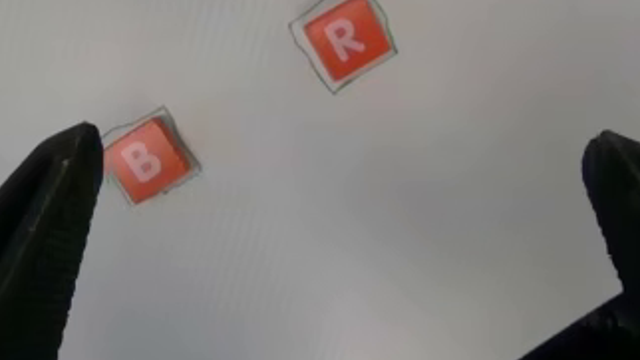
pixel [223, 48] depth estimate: 11.7 inches
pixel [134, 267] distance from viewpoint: 12.2 inches
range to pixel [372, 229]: 12.5 inches
